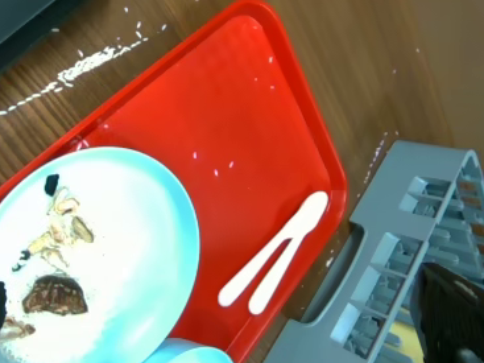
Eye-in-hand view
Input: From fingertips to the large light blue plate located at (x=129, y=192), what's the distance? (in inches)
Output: 10.2 inches
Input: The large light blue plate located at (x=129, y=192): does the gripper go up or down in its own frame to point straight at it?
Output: Down
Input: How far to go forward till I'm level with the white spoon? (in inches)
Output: 12.6 inches
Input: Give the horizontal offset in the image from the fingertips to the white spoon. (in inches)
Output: Right 4.2 inches
